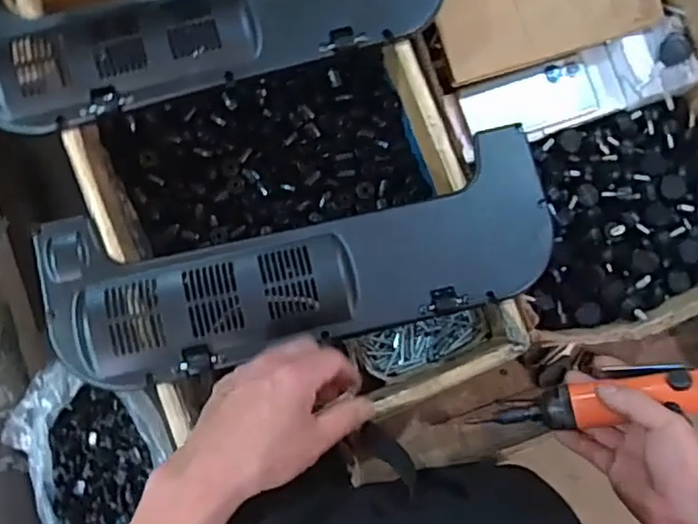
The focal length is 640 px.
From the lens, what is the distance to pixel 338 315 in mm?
596

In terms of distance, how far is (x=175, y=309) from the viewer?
0.583 meters

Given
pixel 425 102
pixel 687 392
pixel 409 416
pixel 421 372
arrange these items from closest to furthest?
pixel 687 392
pixel 425 102
pixel 421 372
pixel 409 416

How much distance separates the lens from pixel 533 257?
2.047ft

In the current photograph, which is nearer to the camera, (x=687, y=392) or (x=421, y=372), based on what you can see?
(x=687, y=392)

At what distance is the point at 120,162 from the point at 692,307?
649 millimetres

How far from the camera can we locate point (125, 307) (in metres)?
0.582

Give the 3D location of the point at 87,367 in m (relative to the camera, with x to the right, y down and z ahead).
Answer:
(-0.233, 0.094, 0.574)

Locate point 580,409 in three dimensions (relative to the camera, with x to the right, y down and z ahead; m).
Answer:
(0.208, 0.132, 0.577)

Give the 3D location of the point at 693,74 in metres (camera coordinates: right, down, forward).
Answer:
(0.399, -0.216, 0.745)

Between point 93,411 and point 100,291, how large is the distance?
0.123 m

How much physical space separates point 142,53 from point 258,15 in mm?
117

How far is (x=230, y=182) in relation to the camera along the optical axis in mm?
759

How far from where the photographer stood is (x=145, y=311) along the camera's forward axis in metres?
0.582

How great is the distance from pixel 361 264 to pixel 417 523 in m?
0.242

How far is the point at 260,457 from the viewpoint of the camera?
0.440 m

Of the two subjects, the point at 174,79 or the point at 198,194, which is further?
the point at 198,194

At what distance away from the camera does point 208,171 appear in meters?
0.756

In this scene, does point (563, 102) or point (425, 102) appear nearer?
point (425, 102)

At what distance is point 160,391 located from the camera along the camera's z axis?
59.3 centimetres

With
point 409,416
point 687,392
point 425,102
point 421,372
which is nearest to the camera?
point 687,392

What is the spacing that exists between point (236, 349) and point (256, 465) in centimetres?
16.8

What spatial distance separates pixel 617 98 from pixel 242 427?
0.596 metres
